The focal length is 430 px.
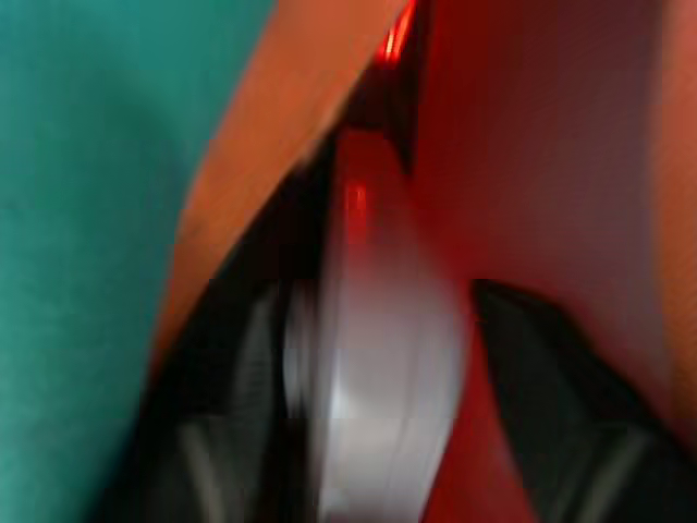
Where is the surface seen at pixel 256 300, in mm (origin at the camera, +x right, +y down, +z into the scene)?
(-18, 7, 82)

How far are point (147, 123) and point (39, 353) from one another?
3.3 cm

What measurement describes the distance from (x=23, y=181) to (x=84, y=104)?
0.060 feet

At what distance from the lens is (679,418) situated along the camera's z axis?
0.061 meters

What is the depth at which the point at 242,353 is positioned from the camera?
0.067 meters

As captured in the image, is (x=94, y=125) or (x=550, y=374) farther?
(x=550, y=374)

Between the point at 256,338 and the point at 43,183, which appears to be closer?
the point at 43,183

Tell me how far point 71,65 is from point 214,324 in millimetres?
43

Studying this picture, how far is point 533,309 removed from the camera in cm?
7.9

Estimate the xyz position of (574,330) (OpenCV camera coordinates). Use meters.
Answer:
(0.039, 0.012, 0.073)

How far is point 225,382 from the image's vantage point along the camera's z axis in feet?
0.203

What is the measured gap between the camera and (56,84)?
4.0 centimetres

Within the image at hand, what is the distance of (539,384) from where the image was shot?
73mm

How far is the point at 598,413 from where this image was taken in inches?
2.41

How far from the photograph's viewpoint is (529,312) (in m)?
0.078

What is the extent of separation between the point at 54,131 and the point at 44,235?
0.020 meters

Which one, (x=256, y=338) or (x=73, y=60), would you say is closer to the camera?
(x=73, y=60)

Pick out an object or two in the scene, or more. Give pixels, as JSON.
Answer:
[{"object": "flat white rectangular box", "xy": [376, 369]}]
